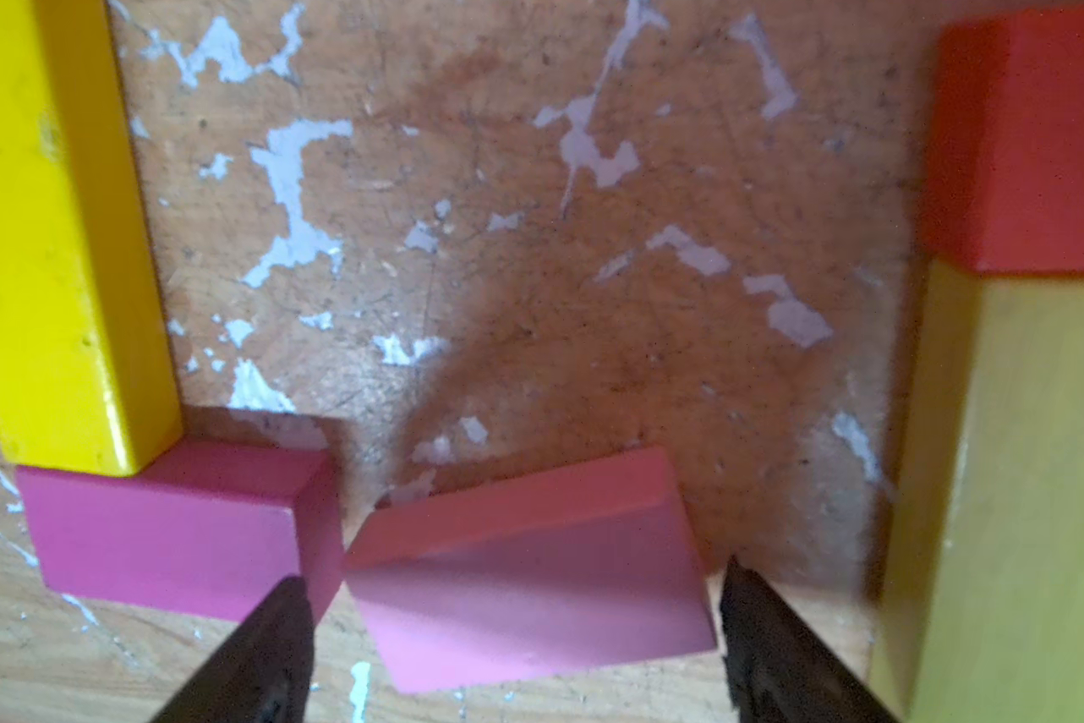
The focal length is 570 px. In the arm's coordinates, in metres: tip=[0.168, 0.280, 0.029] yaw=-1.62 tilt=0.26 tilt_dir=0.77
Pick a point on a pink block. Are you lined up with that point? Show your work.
Pink block: pixel (533, 577)
Where the gripper would land: (525, 600)
Offset right in the image ~ 0.002 m
Offset up in the image ~ 0.005 m
Image right, in the arm's axes = (cos(yaw), sin(yaw)) = (cos(-1.62), sin(-1.62)) = (-0.049, -0.999)
Image up, in the arm's axes = (-sin(yaw), cos(yaw)) = (0.999, -0.049)
Move = offset right * image right + offset up * image up = 0.002 * (-0.049, -0.999) + 0.005 * (0.999, -0.049) = (0.005, -0.002) m
New position = tip + move = (0.168, 0.280) + (0.005, -0.002) = (0.173, 0.278) m
Length of the move = sqrt(0.005**2 + (-0.002)**2) = 0.005 m
Lined up (within 0.02 m)? 0.005 < 0.02, so yes
